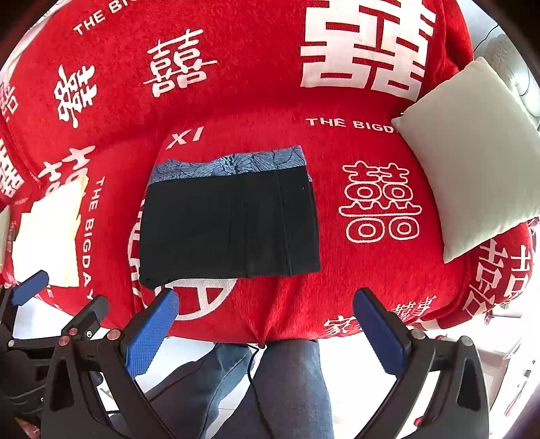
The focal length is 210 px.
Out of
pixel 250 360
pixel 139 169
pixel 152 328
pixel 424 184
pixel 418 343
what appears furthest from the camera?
pixel 250 360

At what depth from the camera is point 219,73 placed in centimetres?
34.1

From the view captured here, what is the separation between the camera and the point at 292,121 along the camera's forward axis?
428mm

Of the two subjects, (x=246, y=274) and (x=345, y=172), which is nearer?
(x=246, y=274)

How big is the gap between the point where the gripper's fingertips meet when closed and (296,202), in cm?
18.2

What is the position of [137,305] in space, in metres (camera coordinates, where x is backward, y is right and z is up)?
(-0.366, -0.271, -0.157)

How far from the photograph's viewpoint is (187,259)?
286 mm

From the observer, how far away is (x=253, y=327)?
33.4cm

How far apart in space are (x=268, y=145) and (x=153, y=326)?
15.78 inches

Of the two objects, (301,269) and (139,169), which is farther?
(139,169)

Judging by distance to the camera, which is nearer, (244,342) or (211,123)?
(244,342)

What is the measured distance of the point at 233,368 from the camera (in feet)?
1.59

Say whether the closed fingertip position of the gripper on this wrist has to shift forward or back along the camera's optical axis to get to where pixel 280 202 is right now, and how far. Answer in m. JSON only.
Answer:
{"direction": "forward", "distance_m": 0.161}

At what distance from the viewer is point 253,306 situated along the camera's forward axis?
33.4 centimetres

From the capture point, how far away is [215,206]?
301 mm

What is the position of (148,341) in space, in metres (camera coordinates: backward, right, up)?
(-0.080, -0.057, -0.054)

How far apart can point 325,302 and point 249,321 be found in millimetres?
135

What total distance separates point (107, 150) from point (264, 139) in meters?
0.49

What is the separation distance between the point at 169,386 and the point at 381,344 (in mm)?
412

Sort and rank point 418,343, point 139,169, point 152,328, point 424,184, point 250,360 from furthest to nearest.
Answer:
1. point 250,360
2. point 139,169
3. point 424,184
4. point 152,328
5. point 418,343

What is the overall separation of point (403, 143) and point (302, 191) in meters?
0.35

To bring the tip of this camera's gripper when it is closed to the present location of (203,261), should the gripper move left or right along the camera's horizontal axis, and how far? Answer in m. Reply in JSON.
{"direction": "left", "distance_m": 0.087}

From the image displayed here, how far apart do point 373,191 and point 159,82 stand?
20.66 inches

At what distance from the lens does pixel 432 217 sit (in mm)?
338

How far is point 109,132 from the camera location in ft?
1.41

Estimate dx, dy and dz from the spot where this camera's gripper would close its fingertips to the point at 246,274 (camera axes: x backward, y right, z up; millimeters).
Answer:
(-147, -25, -21)

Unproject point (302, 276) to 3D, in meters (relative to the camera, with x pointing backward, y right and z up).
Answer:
(-0.330, 0.062, -0.072)
